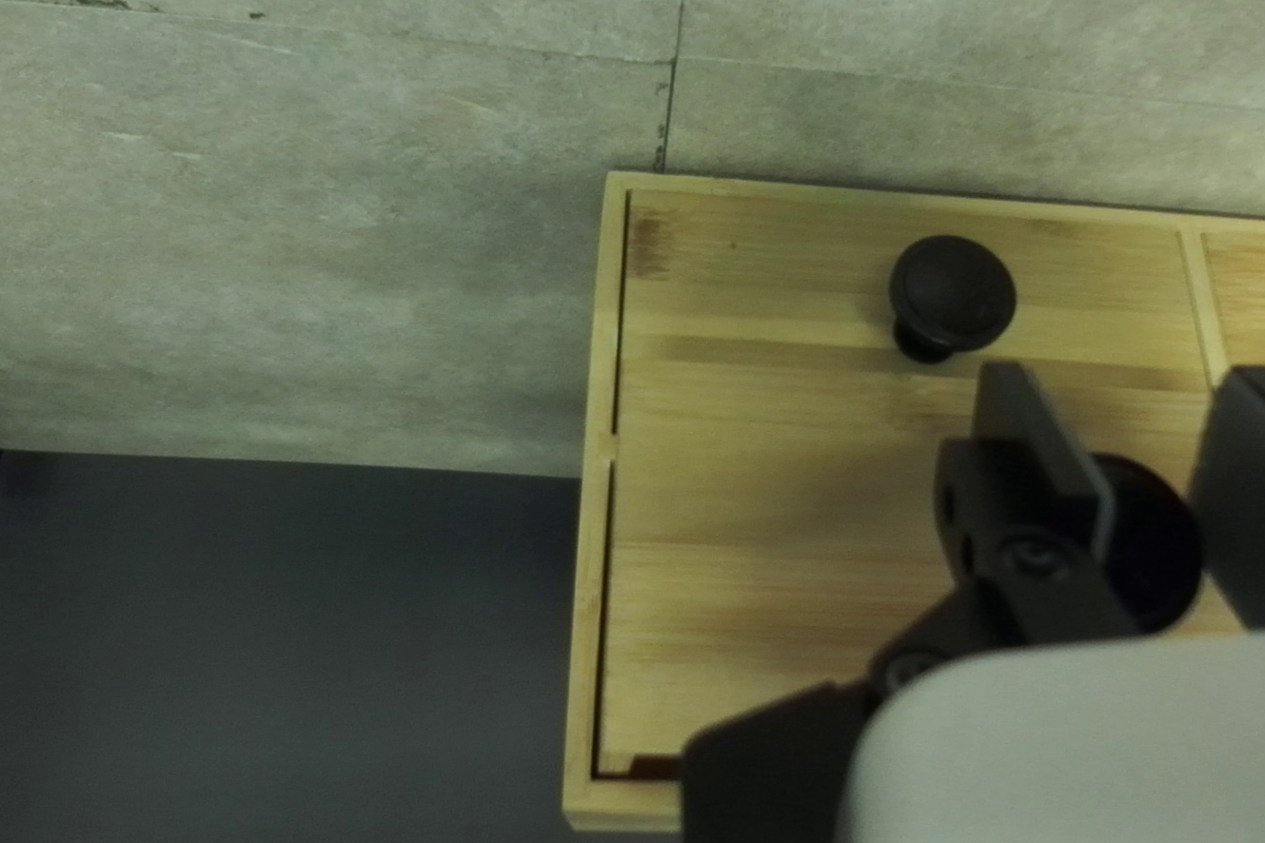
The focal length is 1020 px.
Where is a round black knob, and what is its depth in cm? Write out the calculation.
Pixel: (953, 284)
Edge pixels: (895, 312), (1009, 274)
Apparent span = √((1009 - 895)² + (312 - 274)²) = 120 px
Actual span ≈ 2.7 cm
Depth = focal length × actual span / apparent span = 1020 × 2.7 / 120 = 22.9 cm
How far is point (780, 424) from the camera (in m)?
0.219
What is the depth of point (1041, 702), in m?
0.077
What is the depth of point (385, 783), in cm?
47.9
